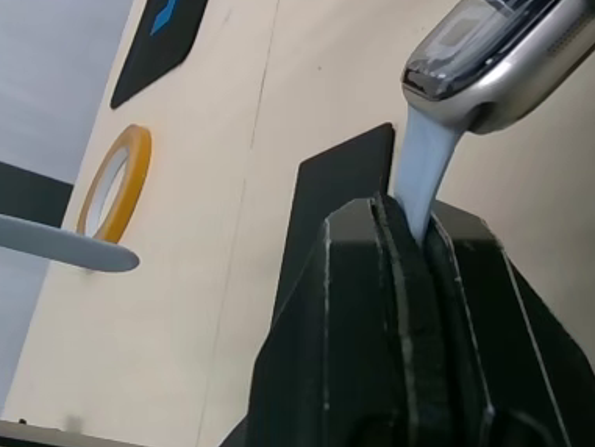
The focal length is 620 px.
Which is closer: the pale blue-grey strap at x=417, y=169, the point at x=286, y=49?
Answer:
pale blue-grey strap at x=417, y=169
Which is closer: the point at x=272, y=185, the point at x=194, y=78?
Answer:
point at x=272, y=185
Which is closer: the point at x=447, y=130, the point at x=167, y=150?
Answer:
point at x=447, y=130
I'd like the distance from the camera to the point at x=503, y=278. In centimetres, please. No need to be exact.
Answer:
7
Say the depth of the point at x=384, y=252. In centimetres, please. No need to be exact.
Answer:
7
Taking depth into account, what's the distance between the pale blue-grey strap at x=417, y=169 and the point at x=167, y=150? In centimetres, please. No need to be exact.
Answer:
44
